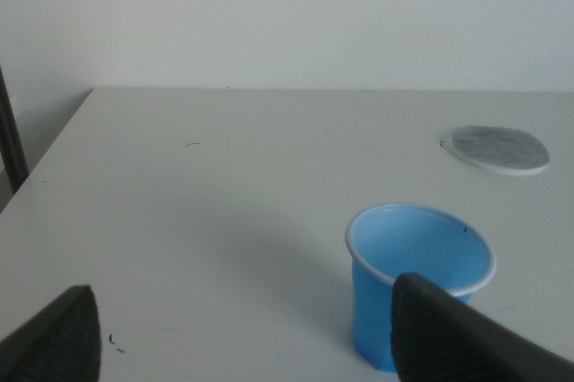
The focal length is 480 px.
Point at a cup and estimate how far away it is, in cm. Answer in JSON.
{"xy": [405, 238], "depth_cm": 28.7}
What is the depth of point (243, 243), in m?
0.371
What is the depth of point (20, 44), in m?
0.620
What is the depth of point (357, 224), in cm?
27.3
